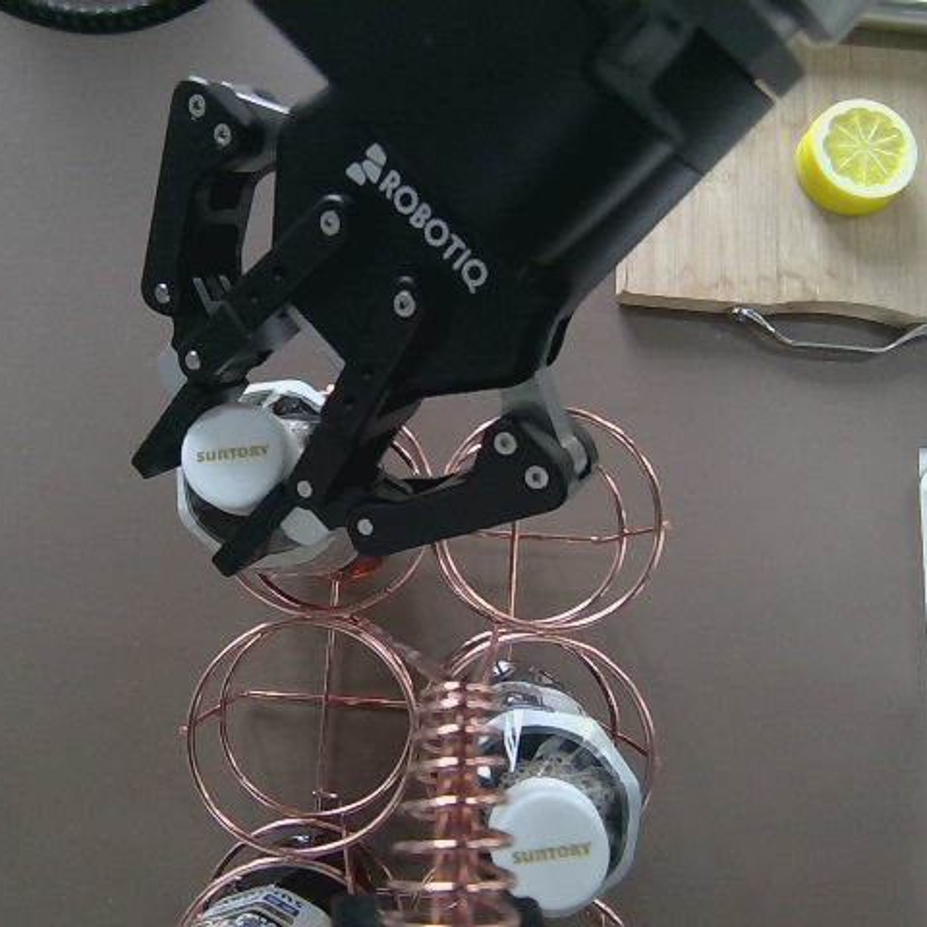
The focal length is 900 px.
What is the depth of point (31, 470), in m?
0.47
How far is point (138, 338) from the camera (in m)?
0.48
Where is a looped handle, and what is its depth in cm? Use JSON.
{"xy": [746, 313], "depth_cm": 48.8}
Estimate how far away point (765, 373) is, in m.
0.49
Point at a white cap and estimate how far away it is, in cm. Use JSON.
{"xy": [557, 858], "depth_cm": 27.7}
